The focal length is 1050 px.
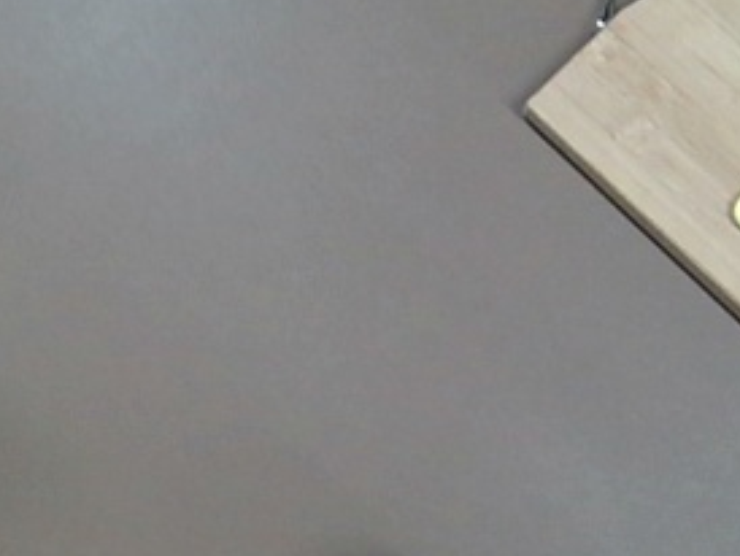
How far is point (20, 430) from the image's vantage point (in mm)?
575

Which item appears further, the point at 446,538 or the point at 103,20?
the point at 103,20

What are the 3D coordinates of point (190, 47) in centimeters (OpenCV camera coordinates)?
(-10.7, -13.6, 61.4)

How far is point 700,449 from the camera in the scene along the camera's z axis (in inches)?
22.87

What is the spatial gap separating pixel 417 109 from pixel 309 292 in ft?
0.406

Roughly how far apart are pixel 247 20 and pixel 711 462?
36.2 centimetres

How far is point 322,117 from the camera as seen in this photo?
60.8 centimetres

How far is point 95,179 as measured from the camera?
600mm

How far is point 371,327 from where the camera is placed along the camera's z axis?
58.8 centimetres

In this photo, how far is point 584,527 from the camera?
573 millimetres

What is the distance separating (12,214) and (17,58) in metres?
0.096

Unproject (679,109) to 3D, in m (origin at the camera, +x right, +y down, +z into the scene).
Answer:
(0.170, -0.093, 0.594)

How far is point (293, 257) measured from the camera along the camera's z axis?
1.950 feet

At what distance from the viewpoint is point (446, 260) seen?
0.596m

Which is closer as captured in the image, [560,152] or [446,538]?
[446,538]

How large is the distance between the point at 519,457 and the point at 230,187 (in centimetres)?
22.2

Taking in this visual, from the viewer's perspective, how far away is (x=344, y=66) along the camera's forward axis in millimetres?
613

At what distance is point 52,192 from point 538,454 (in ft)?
1.027

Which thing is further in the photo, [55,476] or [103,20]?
[103,20]

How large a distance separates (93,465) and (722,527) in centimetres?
34.4

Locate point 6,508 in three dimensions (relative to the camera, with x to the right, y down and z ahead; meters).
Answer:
(-0.203, 0.129, 0.568)
